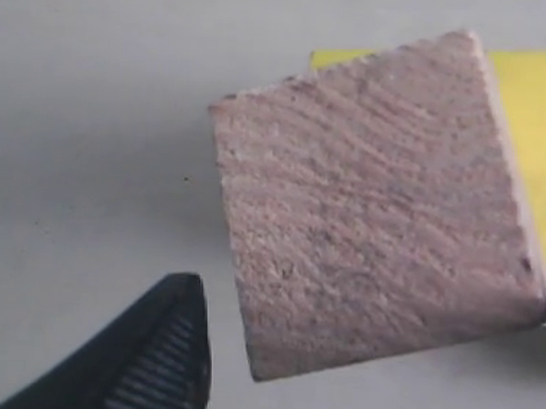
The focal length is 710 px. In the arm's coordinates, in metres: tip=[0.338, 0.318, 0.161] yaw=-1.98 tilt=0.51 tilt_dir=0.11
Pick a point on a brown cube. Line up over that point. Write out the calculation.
Brown cube: at (378, 210)
Where the gripper would land: (383, 324)
Offset right in the picture ≈ -0.001 m
Offset up in the picture ≈ 0.019 m
Picture right, in the arm's axes = (cos(yaw), sin(yaw)) = (cos(-1.98), sin(-1.98)) = (-0.398, -0.917)
Picture up, in the arm's axes = (-sin(yaw), cos(yaw)) = (0.917, -0.398)
Move = offset right × picture right + offset up × picture up = -0.001 × (-0.398, -0.917) + 0.019 × (0.917, -0.398) = (0.018, -0.007) m
New position = tip + move = (0.338, 0.318) + (0.018, -0.007) = (0.356, 0.311) m
Length of the move = √(0.018² + (-0.007)²) = 0.019 m
Already lined up (within 0.02 m)? 0.019 < 0.02, so yes
